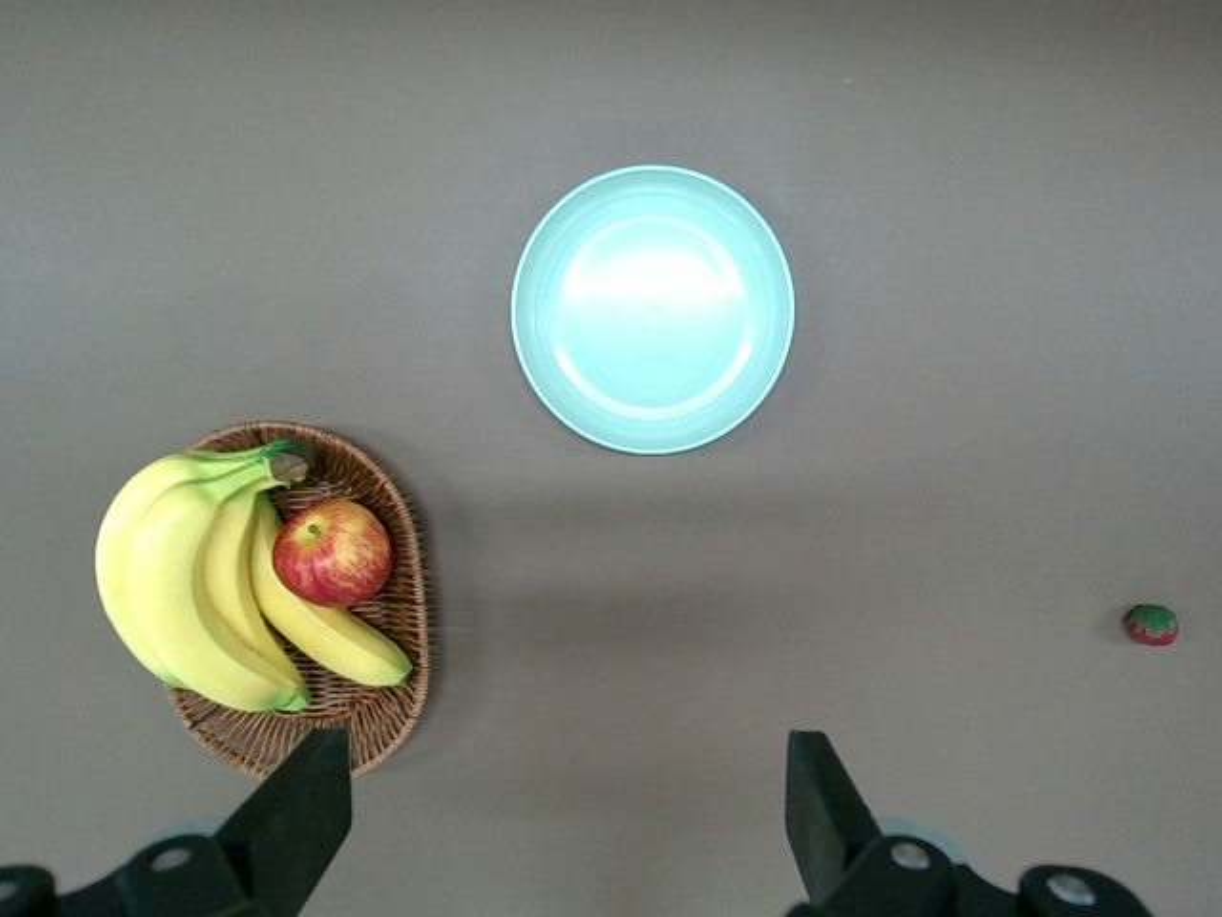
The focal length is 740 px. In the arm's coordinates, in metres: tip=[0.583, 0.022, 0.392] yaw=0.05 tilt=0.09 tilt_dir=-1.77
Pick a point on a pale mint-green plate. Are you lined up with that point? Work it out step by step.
Pale mint-green plate: at (652, 285)
Where the gripper would land: (614, 460)
Gap right in the image ≈ 0.028 m
Gap up in the image ≈ 0.127 m
Image right, in the arm's axes = (cos(yaw), sin(yaw)) = (cos(0.05), sin(0.05)) = (0.999, 0.050)
Image up, in the arm's axes = (-sin(yaw), cos(yaw)) = (-0.050, 0.999)
Move = gap right * image right + gap up * image up = 0.028 * (0.999, 0.050) + 0.127 * (-0.050, 0.999) = (0.022, 0.128) m
New position = tip + move = (0.583, 0.022) + (0.022, 0.128) = (0.605, 0.150) m
Distance to move = sqrt(0.022^2 + 0.128^2) = 0.130 m
Lined up (within 0.02 m)? 0.130 >= 0.02, so no
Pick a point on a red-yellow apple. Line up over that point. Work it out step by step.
Red-yellow apple: at (333, 549)
Where the gripper would land: (614, 460)
Gap right in the image ≈ -0.188 m
Gap up in the image ≈ -0.046 m
Image right, in the arm's axes = (cos(yaw), sin(yaw)) = (cos(0.05), sin(0.05)) = (0.999, 0.050)
Image up, in the arm's axes = (-sin(yaw), cos(yaw)) = (-0.050, 0.999)
Move = gap right * image right + gap up * image up = -0.188 * (0.999, 0.050) + (-0.046) * (-0.050, 0.999) = (-0.186, -0.055) m
New position = tip + move = (0.583, 0.022) + (-0.186, -0.055) = (0.397, -0.033) m
Distance to move = sqrt((-0.186)^2 + (-0.055)^2) = 0.194 m
Lined up already (within 0.02 m)? 0.194 >= 0.02, so no
